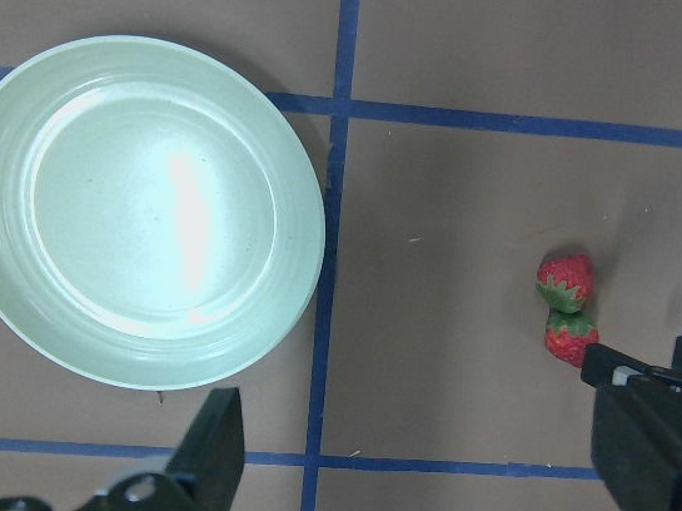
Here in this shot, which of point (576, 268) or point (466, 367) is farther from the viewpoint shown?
point (466, 367)

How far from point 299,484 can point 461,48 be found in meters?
0.30

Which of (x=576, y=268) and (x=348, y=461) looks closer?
(x=576, y=268)

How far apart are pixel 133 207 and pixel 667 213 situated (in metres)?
0.32

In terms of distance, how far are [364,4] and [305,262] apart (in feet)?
0.47

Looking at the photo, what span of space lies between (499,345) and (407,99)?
0.545ft

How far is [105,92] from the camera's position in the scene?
12.41 inches

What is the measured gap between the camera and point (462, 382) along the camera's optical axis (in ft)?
1.25

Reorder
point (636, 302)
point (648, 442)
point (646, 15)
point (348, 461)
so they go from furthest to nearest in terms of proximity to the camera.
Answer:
point (348, 461) > point (636, 302) > point (646, 15) > point (648, 442)

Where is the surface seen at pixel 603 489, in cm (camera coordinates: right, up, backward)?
(18.9, -16.8, -40.9)

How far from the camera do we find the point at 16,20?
1.031ft

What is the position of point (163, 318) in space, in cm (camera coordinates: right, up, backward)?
(-10.6, -3.8, -35.8)

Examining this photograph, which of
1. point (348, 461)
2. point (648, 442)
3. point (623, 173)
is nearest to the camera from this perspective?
point (648, 442)

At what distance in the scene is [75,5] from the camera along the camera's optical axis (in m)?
0.31

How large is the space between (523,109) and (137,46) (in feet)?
0.68

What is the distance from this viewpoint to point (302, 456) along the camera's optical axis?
1.315 ft

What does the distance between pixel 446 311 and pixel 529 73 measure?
0.15 meters

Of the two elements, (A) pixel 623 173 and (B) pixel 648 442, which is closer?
(B) pixel 648 442

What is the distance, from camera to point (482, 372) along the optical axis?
14.93 inches

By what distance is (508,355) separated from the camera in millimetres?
375

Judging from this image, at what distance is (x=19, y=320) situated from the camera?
13.44 inches

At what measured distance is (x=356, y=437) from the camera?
1.299 ft

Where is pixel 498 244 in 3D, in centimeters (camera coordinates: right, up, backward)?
(9.6, 0.6, -35.1)
